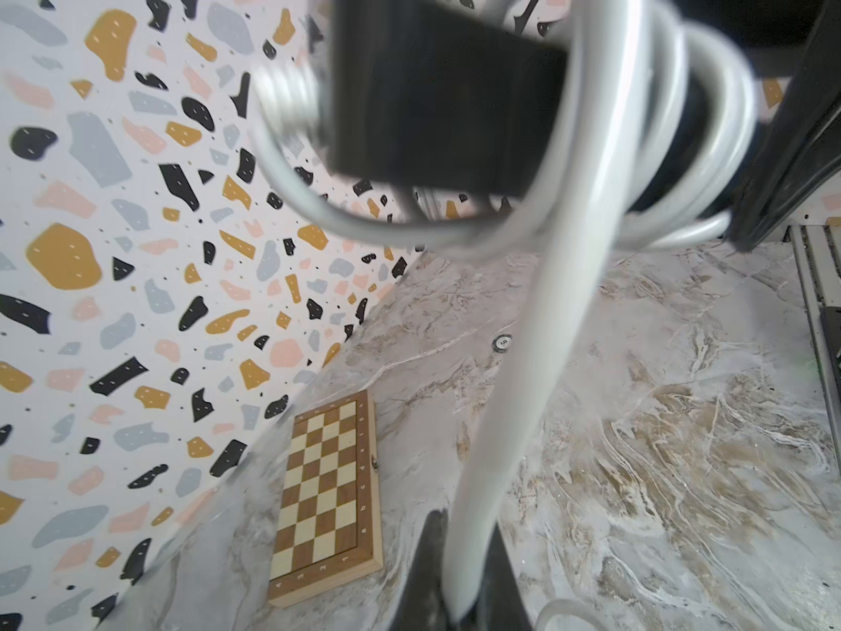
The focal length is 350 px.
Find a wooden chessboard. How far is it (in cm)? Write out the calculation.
Position in the image: (325, 491)
Edge pixels: (324, 405), (324, 591)
Size in the image = 591 - 405 = 186 px
Physical size ≈ 23.6 cm
Distance from the camera = focal length × physical size / size in the image = 350 × 23.6 / 186 = 44.4 cm
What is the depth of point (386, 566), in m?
0.40
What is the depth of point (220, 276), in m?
0.53
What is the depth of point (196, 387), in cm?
51.9
